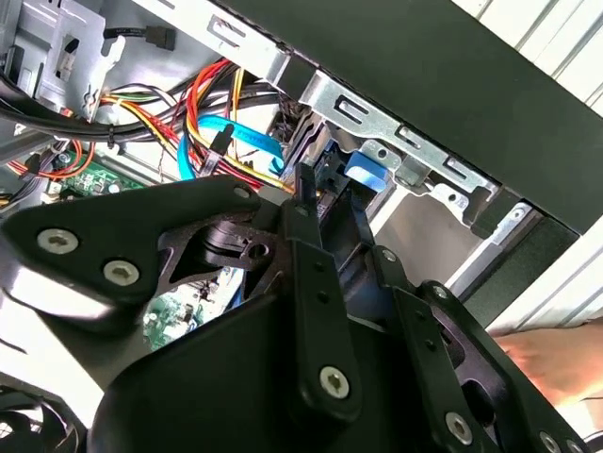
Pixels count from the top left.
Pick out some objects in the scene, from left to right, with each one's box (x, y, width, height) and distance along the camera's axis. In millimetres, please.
- black cable connector: [19, 153, 22, 27], 248 mm
- green circuit board: [62, 161, 81, 35], 294 mm
- green circuit board: [143, 285, 61, 66], 359 mm
- black cable connector: [145, 26, 31, 25], 260 mm

